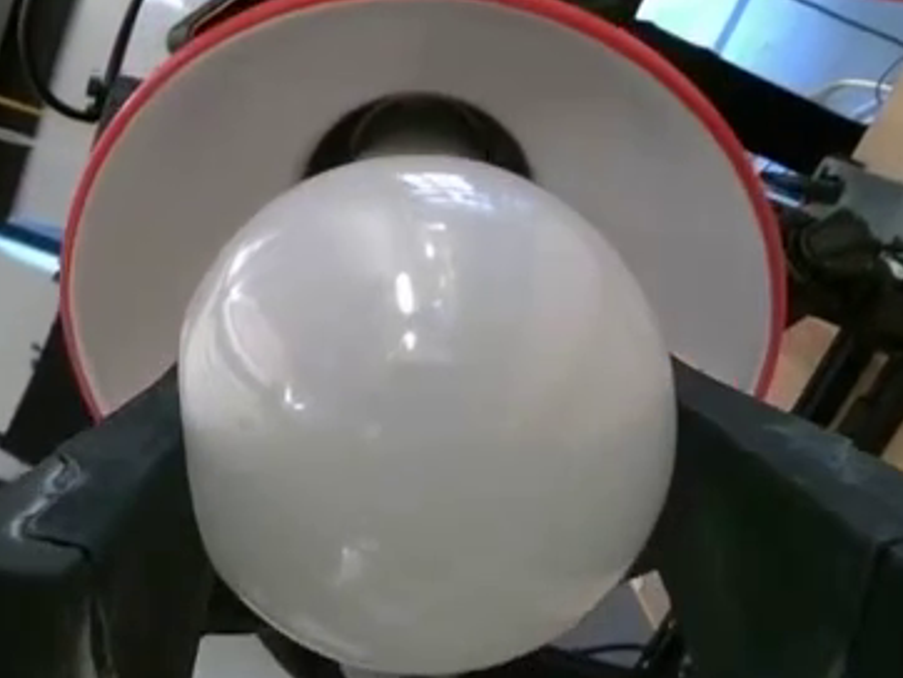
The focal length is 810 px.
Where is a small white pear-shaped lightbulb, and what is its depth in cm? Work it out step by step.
Location: (415, 429)
Edge pixels: (186, 436), (675, 392)
Size in the image = √((675 − 186)² + (436 − 392)²) = 491 px
Actual size ≈ 5.0 cm
Distance = focal length × actual size / size in the image = 810 × 5.0 / 491 = 8.2 cm
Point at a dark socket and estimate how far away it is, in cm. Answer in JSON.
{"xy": [402, 130], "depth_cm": 13.5}
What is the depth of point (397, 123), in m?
0.134
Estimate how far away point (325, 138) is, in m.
0.134
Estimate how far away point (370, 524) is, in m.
0.078
